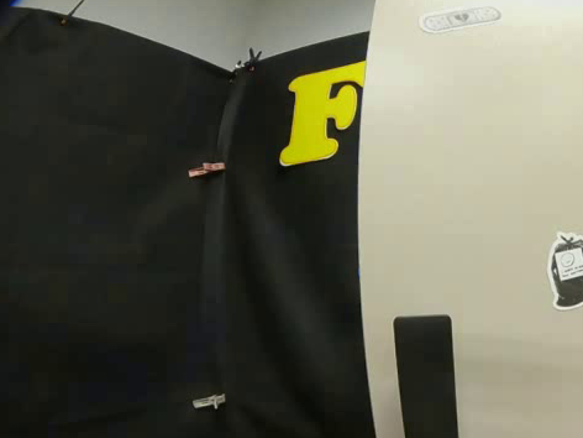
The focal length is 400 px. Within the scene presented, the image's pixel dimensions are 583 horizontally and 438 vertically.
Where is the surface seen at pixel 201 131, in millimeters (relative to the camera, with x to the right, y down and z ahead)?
(-290, -292, 1177)

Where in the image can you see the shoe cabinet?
(576, 323)

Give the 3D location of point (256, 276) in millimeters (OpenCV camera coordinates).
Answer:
(-94, 161, 1047)

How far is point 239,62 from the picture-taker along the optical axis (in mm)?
1304

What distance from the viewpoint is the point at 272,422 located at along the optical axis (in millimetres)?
984

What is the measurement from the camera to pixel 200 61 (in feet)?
3.846

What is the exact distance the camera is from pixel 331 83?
1.047 metres

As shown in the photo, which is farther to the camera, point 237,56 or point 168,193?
point 237,56

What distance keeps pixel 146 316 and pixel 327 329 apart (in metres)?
0.469

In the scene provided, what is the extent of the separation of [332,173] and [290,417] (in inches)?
28.04

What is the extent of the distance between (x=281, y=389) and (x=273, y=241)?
0.428 meters

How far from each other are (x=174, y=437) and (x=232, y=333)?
0.362 metres

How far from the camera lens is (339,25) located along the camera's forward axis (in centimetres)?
112.4

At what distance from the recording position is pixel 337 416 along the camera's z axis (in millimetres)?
896

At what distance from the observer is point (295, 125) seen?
107.3cm

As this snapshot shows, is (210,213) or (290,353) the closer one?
(290,353)

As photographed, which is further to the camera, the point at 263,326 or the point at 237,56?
the point at 237,56

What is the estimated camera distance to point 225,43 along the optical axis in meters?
1.282
